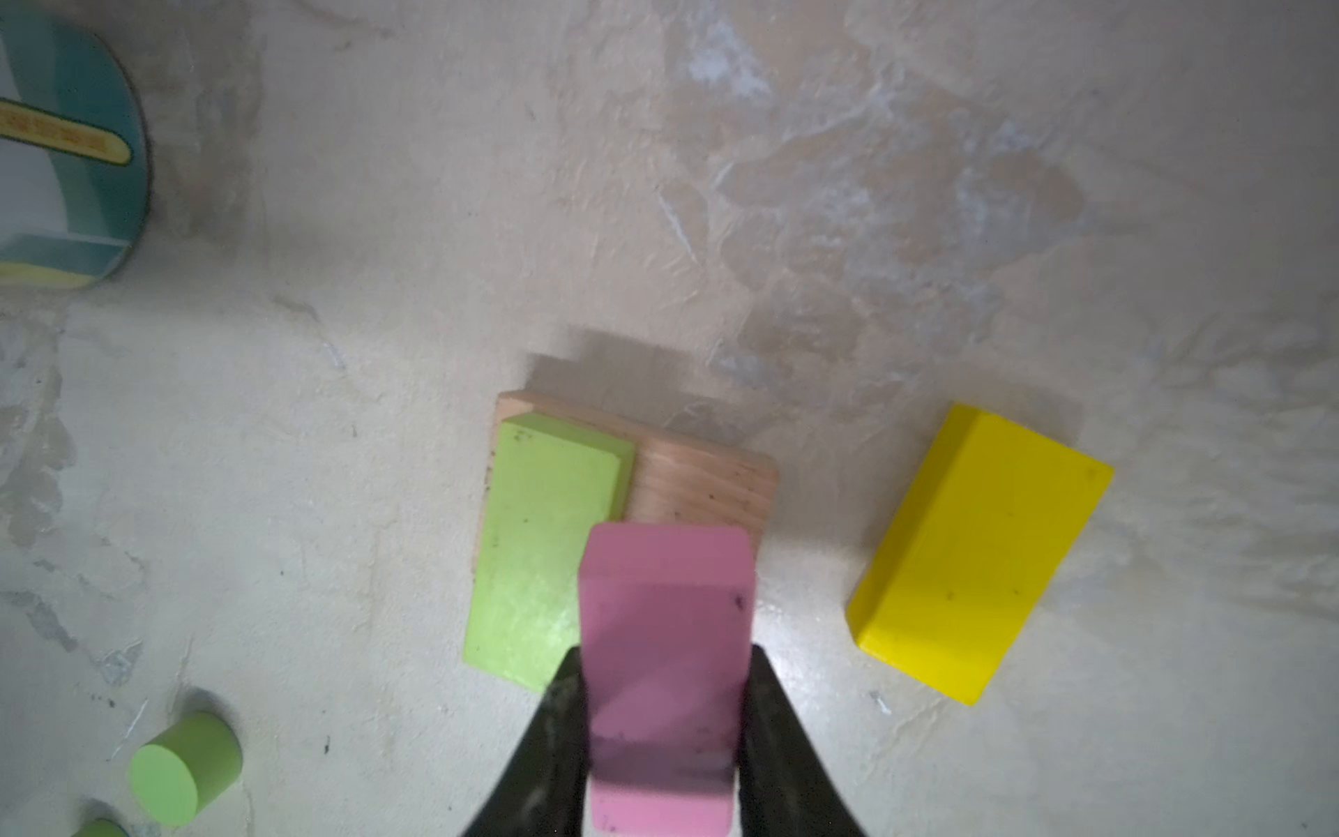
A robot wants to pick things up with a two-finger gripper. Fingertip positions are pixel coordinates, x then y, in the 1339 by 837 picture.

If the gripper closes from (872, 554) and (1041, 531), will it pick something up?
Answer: No

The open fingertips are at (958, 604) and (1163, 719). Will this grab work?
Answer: No

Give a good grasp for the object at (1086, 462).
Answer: [[855, 495], [1060, 594]]

